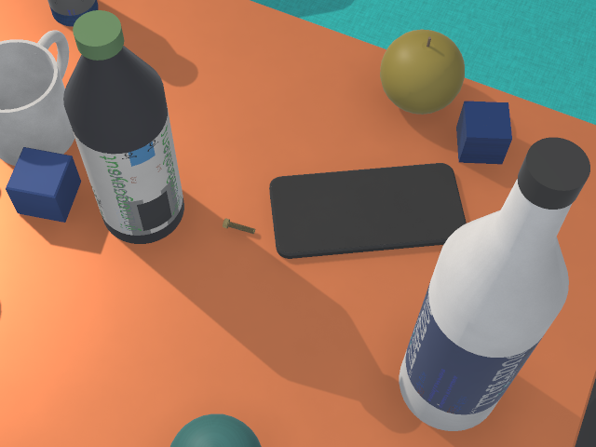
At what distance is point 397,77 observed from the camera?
753mm

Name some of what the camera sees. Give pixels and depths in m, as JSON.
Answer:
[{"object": "bottle", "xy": [123, 133], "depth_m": 0.593}, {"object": "block", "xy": [44, 184], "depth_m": 0.703}]

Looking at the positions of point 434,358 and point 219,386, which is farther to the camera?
point 219,386

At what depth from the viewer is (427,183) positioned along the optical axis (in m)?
0.751

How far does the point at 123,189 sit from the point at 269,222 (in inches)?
5.47

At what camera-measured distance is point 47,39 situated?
0.743 m

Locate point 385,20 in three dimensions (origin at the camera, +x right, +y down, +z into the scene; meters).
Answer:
(0.174, -0.404, 1.753)

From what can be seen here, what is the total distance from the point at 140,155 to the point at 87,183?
0.494 ft

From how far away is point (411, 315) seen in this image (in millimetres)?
699

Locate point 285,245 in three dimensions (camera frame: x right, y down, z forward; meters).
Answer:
(-0.010, 0.018, 0.719)

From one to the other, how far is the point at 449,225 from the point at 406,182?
54mm

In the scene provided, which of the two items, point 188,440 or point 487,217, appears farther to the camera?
point 188,440

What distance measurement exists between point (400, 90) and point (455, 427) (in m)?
0.288

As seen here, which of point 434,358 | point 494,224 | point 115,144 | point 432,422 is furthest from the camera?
point 432,422

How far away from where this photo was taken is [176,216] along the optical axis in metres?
0.723

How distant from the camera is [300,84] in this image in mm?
812

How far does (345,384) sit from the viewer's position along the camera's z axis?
0.670 m

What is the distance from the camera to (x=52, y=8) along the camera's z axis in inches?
32.66
